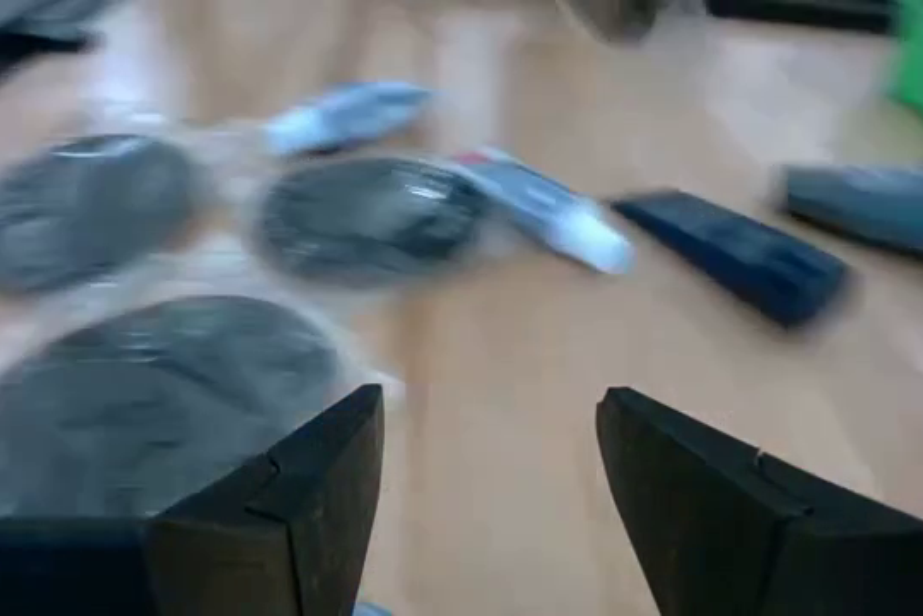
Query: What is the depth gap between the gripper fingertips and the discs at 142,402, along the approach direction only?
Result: 43 millimetres
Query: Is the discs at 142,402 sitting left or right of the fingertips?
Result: Left
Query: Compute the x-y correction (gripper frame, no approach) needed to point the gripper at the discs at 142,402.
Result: Left by 94 millimetres, down by 24 millimetres
